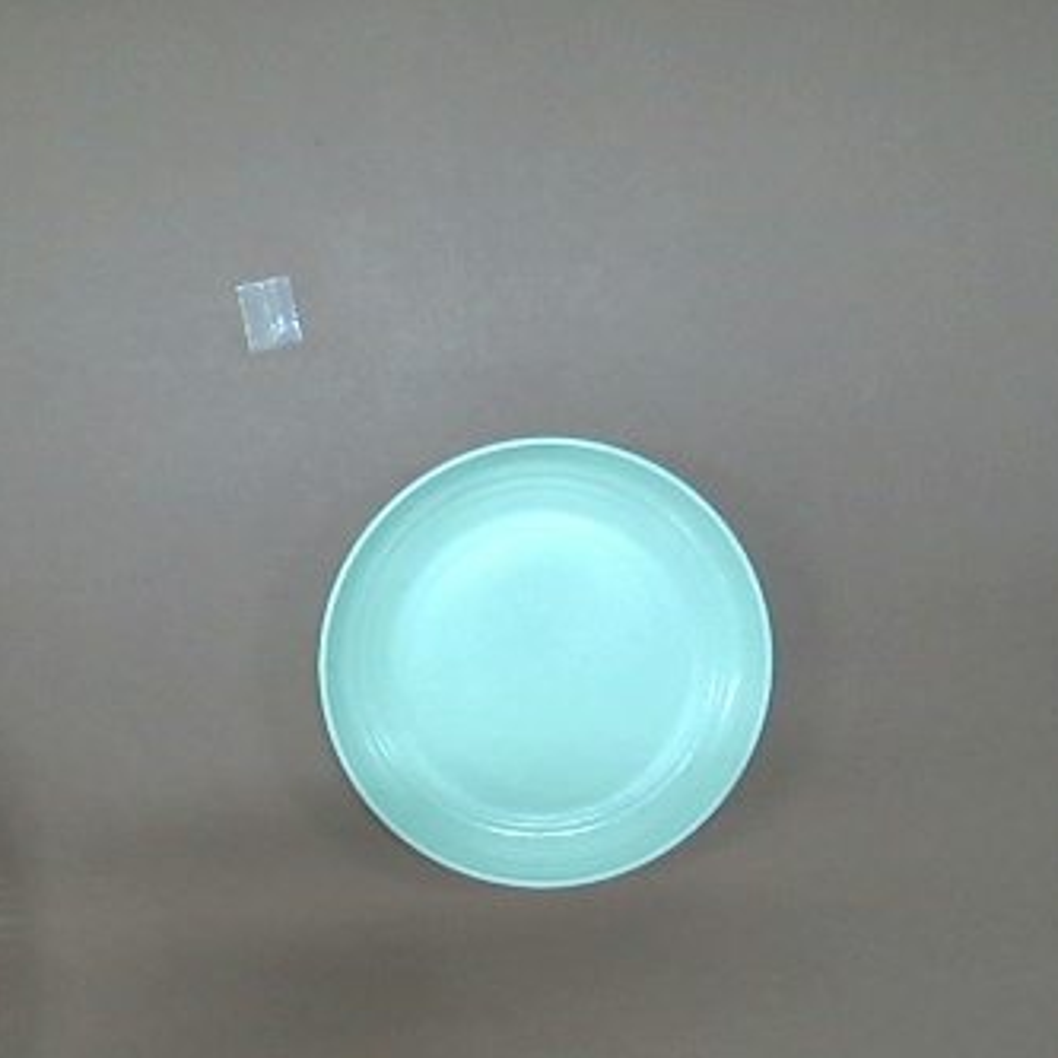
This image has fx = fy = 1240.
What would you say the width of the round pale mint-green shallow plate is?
19.6 cm

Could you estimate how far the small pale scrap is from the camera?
54.6 cm

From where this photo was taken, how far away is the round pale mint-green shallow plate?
55.7 cm

